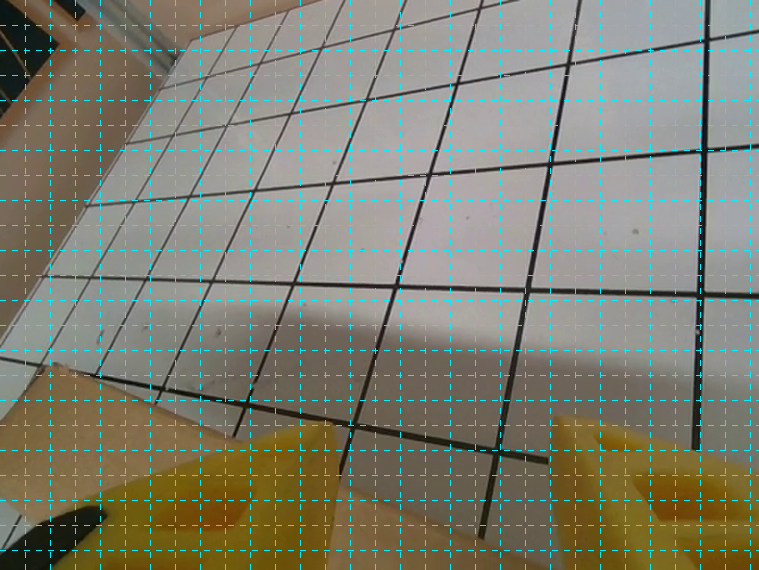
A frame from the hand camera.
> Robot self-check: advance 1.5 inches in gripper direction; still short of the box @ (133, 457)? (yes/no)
Yes
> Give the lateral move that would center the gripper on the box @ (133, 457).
Left: 4.4 inches
